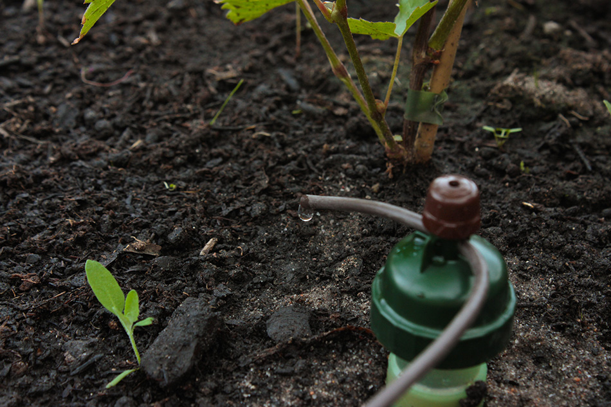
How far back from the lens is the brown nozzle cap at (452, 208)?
20.0 centimeters
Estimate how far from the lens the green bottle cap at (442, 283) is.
20.8 centimeters
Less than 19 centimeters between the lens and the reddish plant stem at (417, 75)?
No
